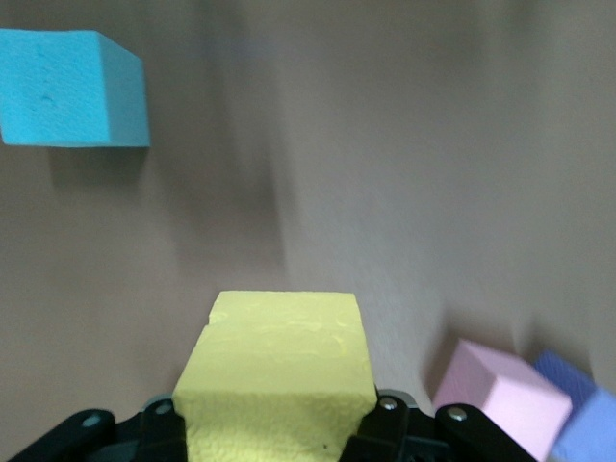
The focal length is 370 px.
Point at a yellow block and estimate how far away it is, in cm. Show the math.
Location: (274, 387)
Edge pixels: (181, 376), (372, 376)
Apparent size = 372 − 181 = 191 px
Real size ≈ 5.8 cm
Depth = focal length × real size / apparent size = 370 × 5.8 / 191 = 11.2 cm
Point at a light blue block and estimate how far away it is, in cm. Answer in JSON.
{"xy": [71, 86], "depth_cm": 20.0}
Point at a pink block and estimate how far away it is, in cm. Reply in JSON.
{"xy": [488, 379], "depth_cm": 26.3}
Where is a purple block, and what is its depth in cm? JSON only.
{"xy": [587, 438], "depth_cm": 26.5}
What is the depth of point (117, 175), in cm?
26.9
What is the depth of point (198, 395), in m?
0.104
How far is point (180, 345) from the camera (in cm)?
29.5
